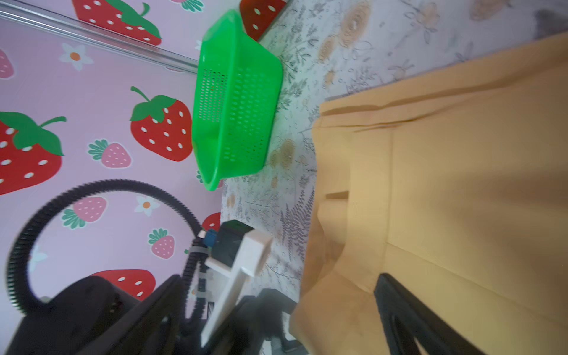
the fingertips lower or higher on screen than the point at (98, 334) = higher
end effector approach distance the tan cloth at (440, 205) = 4.6 cm
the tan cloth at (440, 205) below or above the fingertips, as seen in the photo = above
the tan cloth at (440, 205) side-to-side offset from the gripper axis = 10.4 cm to the right
